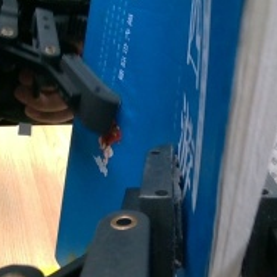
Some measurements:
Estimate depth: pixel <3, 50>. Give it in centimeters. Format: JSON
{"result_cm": 18.5}

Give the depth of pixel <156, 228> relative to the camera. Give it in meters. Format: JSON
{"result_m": 0.074}

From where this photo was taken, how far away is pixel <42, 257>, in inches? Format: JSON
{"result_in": 13.8}

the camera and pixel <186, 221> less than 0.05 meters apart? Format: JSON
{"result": false}

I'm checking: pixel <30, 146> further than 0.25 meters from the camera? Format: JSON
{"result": true}

